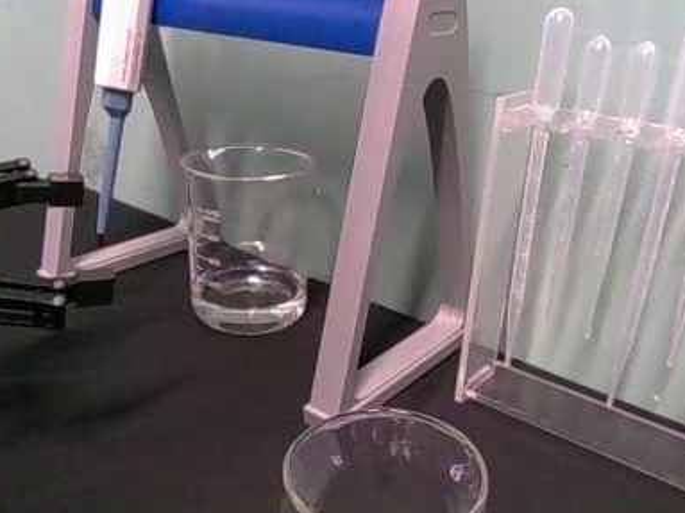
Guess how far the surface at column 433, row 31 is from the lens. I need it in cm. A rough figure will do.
The camera is separated from the surface at column 433, row 31 by 37 cm.
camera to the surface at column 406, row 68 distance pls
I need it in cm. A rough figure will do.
In this image, the depth of the surface at column 406, row 68 is roughly 36 cm.
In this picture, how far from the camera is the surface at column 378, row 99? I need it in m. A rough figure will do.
Measured from the camera, the surface at column 378, row 99 is 0.37 m away.
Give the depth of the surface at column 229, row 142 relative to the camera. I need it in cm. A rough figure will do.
In camera coordinates, the surface at column 229, row 142 has a depth of 63 cm.
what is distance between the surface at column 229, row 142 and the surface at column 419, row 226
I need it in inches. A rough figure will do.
A straight line from the surface at column 229, row 142 to the surface at column 419, row 226 would be 8 in long.
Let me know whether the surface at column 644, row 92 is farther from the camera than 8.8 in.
Yes
